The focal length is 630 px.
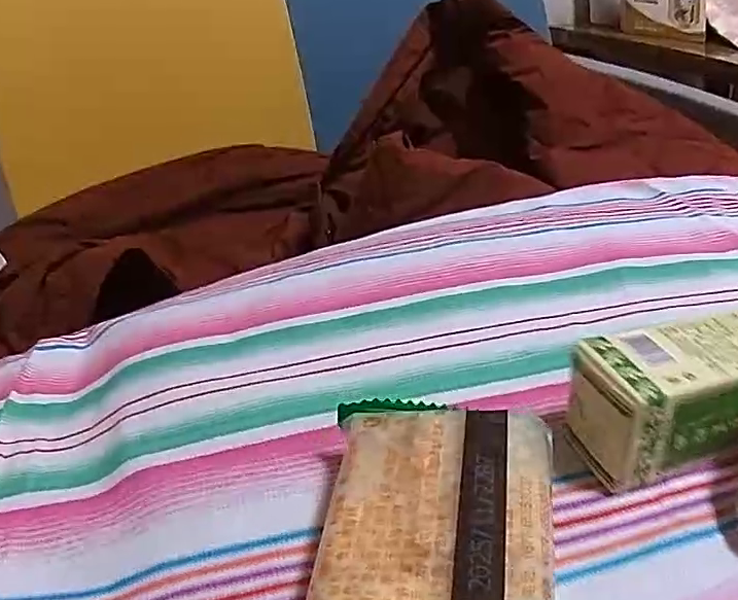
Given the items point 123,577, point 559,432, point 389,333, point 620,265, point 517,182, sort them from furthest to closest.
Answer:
point 517,182 → point 620,265 → point 389,333 → point 559,432 → point 123,577

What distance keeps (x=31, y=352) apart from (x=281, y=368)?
0.439 ft

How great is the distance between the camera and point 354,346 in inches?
8.63

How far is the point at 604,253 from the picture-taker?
26.6 centimetres

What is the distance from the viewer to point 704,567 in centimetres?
12.3

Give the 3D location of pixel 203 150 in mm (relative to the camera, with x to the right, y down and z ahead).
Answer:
(-198, -190, 743)

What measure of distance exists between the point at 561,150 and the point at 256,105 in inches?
14.27

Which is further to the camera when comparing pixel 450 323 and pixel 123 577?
pixel 450 323

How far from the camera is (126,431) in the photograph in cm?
19.5

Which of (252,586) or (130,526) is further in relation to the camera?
(130,526)

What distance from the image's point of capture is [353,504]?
0.124m

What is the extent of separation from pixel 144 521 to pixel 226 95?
2.186 ft

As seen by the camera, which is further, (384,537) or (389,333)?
(389,333)

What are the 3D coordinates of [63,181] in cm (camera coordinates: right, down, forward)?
(-36.2, -16.4, 69.6)

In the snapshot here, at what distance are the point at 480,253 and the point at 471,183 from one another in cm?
17.4

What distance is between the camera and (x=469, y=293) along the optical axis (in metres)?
0.243

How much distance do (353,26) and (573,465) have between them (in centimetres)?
72.8

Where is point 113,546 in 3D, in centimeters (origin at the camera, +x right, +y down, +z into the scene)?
(-7.0, 6.2, 15.1)

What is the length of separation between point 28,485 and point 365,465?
4.81 inches

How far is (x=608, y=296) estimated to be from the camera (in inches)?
9.18

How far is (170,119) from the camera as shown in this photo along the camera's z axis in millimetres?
720

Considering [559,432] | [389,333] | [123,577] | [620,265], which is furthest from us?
[620,265]

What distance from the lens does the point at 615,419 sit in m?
0.143
